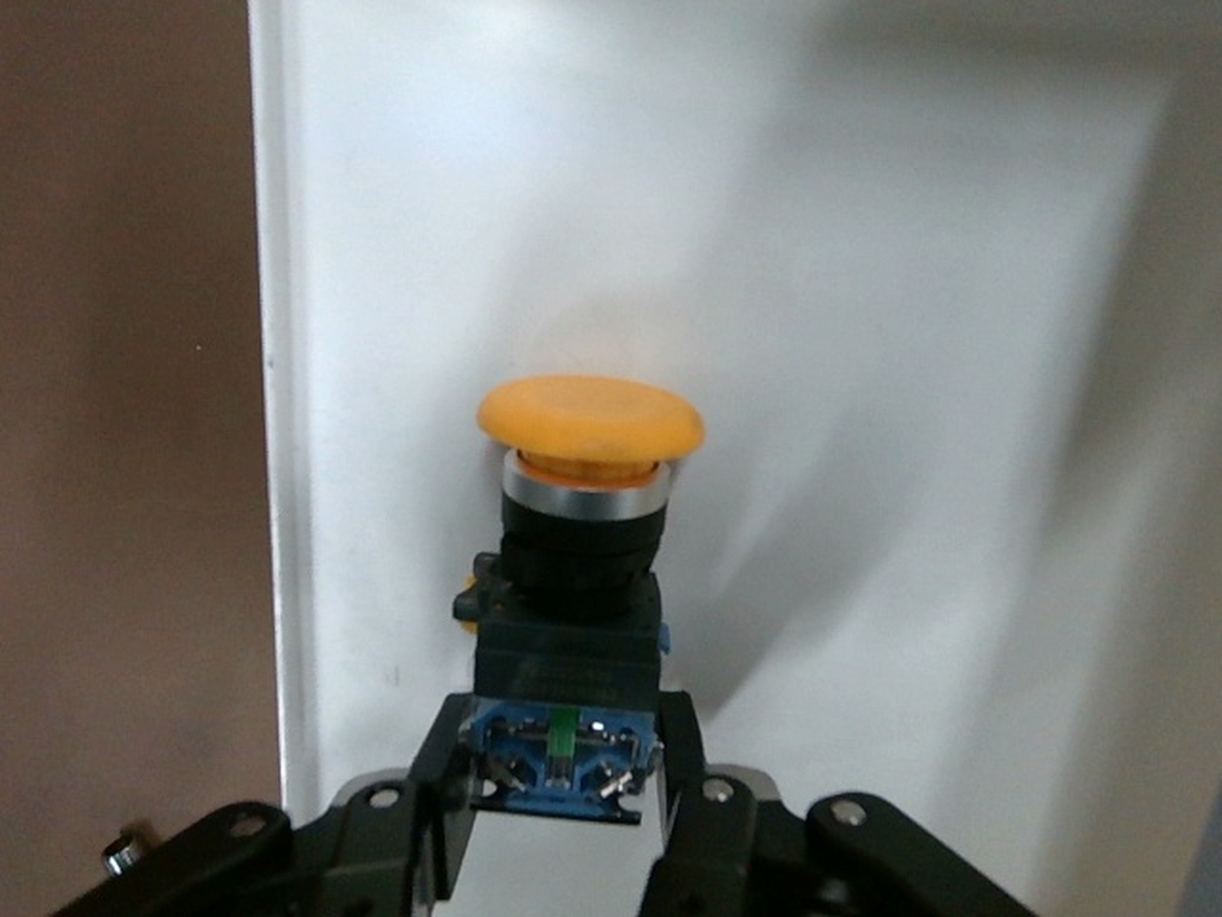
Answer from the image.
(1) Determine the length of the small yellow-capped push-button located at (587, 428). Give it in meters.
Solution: 0.040 meters
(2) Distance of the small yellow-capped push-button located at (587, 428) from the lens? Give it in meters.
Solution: 0.124 meters
